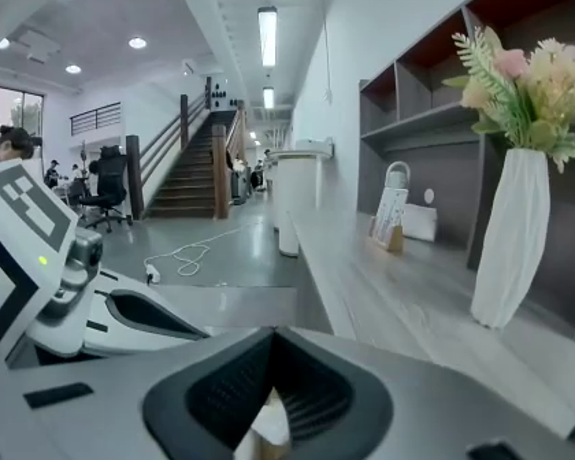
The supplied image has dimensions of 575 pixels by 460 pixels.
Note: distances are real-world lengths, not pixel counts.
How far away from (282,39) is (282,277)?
10.259 ft

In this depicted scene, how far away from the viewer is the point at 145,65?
9.179ft

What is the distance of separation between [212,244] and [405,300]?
69.65 inches

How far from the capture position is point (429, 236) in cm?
51.7

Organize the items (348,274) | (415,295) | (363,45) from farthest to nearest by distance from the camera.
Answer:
1. (363,45)
2. (348,274)
3. (415,295)

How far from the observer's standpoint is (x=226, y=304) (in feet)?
3.25

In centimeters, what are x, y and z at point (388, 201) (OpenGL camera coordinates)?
(25.7, 7.1, -49.9)

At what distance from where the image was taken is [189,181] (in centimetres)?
322.9

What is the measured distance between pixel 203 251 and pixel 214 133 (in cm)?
177.3

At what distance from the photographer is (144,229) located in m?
2.27

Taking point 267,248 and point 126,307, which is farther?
point 267,248

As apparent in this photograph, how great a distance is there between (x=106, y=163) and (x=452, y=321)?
141.05 inches

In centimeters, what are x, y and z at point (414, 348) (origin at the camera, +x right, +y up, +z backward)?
(13.3, -12.2, -18.0)

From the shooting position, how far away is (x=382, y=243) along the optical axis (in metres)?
0.48

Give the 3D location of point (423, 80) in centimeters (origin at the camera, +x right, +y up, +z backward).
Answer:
(44.9, 48.0, -51.6)

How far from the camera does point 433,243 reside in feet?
1.67

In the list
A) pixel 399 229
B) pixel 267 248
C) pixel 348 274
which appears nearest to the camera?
pixel 348 274

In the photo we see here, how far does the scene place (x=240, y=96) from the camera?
3654 mm

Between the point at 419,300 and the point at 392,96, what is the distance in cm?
86.9

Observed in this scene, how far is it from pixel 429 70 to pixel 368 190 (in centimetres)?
54.2

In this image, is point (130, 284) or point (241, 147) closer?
point (130, 284)

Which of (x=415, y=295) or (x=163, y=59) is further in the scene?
(x=163, y=59)

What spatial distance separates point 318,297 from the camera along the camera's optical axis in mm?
305
